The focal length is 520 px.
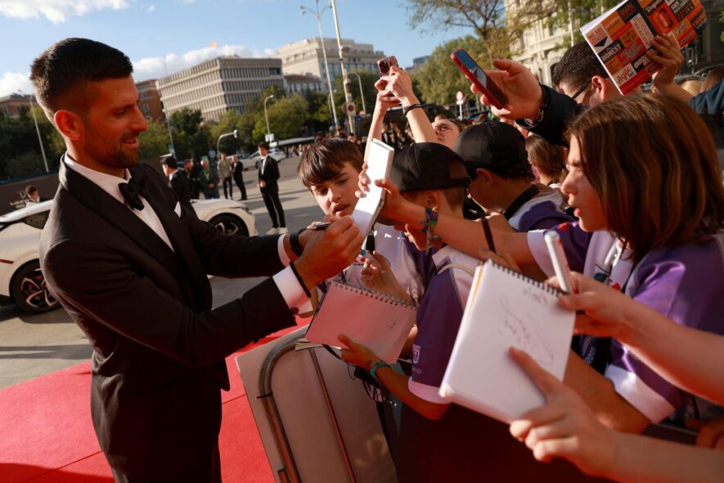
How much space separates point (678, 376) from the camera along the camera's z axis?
1.04 metres

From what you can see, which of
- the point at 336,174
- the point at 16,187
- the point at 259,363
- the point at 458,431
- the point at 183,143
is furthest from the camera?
the point at 183,143

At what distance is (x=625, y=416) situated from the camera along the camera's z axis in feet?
3.69

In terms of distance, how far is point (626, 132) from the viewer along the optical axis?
1.26 meters

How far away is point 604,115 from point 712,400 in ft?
2.29

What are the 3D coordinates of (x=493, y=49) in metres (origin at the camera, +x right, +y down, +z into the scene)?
(5.42, -7.89, 21.62)

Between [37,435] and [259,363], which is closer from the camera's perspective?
[259,363]

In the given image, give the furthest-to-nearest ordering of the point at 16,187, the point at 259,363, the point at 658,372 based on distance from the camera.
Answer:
1. the point at 16,187
2. the point at 259,363
3. the point at 658,372

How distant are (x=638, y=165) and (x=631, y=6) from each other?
1812 millimetres

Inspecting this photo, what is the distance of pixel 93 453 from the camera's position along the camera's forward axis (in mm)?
3514

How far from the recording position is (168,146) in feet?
210

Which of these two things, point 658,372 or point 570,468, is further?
point 570,468

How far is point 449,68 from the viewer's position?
202 ft

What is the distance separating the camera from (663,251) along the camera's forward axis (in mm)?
1190

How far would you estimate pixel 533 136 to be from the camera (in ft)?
11.2

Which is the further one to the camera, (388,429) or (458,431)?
(388,429)

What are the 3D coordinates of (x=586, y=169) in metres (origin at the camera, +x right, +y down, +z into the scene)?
(0.56, -0.18, 1.31)

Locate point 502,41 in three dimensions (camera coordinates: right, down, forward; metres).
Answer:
(5.87, -8.34, 21.92)

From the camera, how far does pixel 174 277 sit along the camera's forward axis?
182cm

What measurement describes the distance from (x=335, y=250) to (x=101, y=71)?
3.23 ft

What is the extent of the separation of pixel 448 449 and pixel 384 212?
2.60 ft

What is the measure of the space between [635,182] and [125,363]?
1600mm

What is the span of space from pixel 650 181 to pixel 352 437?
5.53ft
